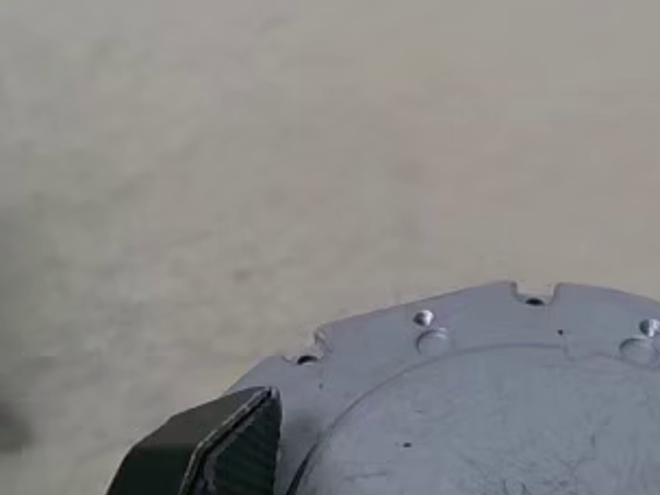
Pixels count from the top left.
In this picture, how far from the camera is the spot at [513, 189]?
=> 197 mm
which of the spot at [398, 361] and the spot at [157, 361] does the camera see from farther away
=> the spot at [157, 361]
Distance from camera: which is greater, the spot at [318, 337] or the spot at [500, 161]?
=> the spot at [500, 161]
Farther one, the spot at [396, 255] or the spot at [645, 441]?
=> the spot at [396, 255]
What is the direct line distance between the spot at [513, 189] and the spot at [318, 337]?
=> 96 mm
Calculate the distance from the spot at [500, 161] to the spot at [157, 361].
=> 92 mm
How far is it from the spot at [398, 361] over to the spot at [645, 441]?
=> 32 mm
